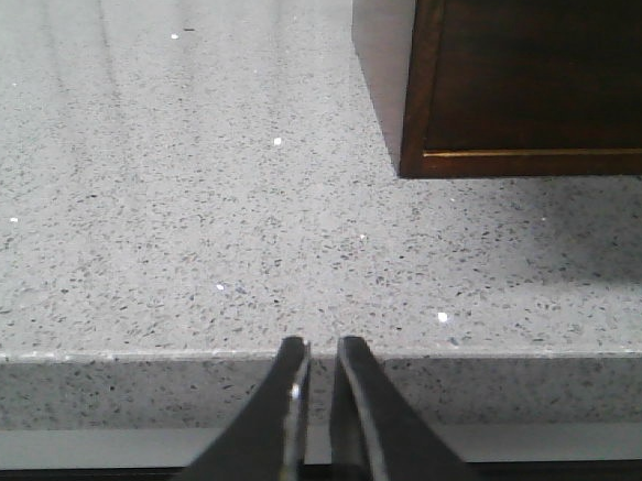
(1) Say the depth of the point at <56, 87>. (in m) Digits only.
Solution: 0.381
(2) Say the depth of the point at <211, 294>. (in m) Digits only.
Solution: 0.214
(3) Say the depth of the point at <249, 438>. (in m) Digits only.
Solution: 0.076
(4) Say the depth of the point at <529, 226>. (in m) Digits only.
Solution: 0.249
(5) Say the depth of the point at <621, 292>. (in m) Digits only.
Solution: 0.214
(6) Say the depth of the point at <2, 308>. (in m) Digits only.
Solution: 0.209
